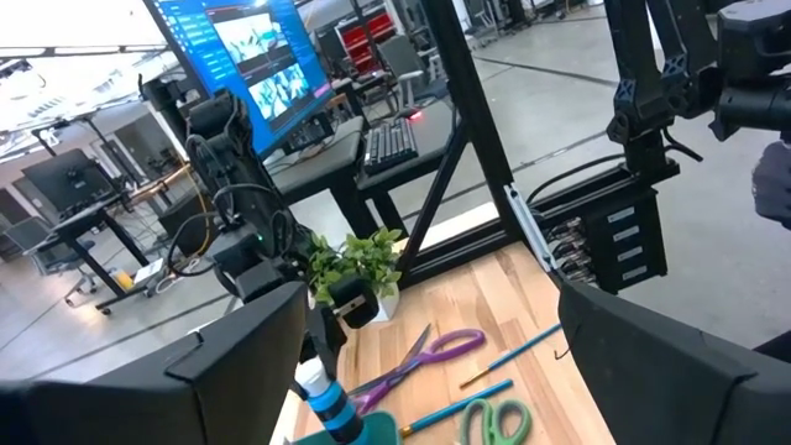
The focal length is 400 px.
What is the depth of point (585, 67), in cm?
414.2
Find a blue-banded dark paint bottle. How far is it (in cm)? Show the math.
Location: (330, 403)
Opposite edges: (316, 415), (346, 396)
Span in the image = √((346 - 316)² + (415 - 396)²) = 36 px
Actual span ≈ 3.2 cm
Distance = focal length × actual span / span in the image = 400 × 3.2 / 36 = 35.6 cm
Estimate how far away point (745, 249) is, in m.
1.45
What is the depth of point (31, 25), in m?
3.71
